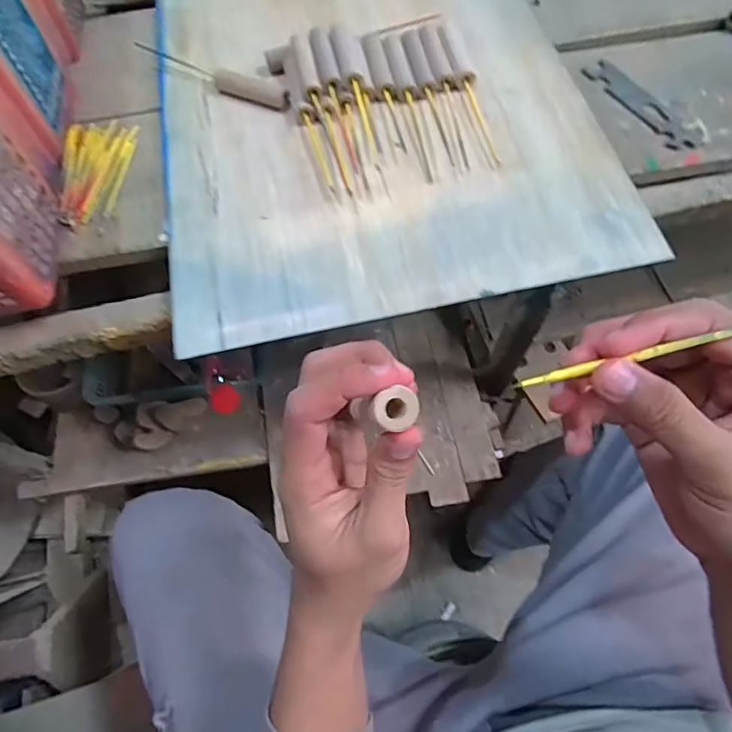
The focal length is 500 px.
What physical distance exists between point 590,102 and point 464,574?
756mm

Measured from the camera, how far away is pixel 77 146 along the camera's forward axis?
479 millimetres

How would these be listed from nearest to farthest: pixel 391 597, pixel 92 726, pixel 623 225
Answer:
1. pixel 623 225
2. pixel 92 726
3. pixel 391 597

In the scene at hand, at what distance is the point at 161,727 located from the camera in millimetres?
372

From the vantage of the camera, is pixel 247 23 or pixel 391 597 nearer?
pixel 247 23

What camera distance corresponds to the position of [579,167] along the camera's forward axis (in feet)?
1.430

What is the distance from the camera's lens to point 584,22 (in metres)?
0.538

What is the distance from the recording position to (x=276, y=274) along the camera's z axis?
41.0 centimetres

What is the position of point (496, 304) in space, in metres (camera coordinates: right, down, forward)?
(0.189, -0.089, 0.722)

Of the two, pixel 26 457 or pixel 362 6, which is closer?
pixel 362 6

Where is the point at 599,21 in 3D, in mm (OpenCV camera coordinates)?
(250, -370, 534)

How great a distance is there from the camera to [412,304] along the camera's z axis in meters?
0.391

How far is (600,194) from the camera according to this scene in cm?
42.5

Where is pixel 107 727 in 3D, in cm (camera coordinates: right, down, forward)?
(-32.5, 45.5, 62.7)

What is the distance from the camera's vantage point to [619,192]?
1.399 ft

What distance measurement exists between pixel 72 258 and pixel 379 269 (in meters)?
0.269

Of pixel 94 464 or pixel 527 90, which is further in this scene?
pixel 94 464

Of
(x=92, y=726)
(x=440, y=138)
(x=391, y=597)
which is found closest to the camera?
(x=440, y=138)

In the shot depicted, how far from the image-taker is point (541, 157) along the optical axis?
0.441 m

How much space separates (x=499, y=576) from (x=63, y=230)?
0.834 metres

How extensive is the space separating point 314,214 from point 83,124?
272 mm

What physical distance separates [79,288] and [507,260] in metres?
0.715

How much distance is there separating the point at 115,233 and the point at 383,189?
9.53 inches
